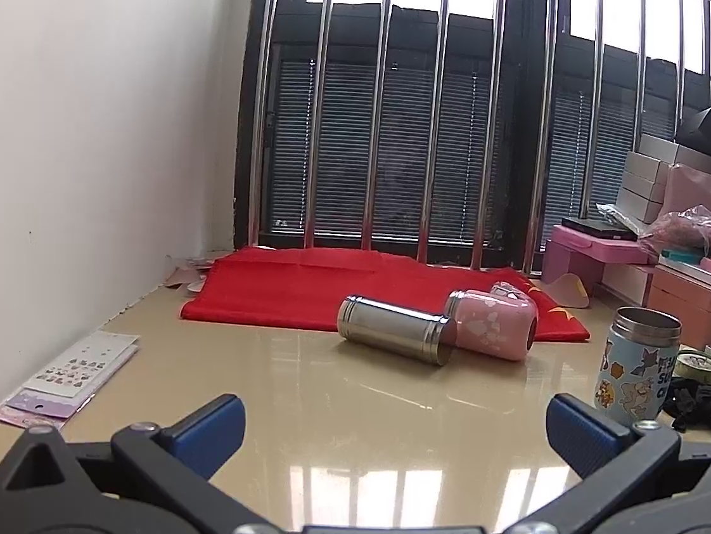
The distance between the lens and the pink cup located at (x=491, y=324) is 61.2 cm.
A grasp on the steel cup located at (x=396, y=329) requires a jaw opening of about 5.7 cm.
The scene depth at the sticker sheet located at (x=70, y=375) is 44.6 cm.
The blue cartoon cup located at (x=639, y=368) appears at a camera distance of 43.7 cm.
The true length of the steel cup located at (x=396, y=329), not its pixel size, is 15.9 cm.
Taking depth into account, the sticker sheet located at (x=70, y=375) and the pink cup located at (x=491, y=324) are 53.1 cm apart.
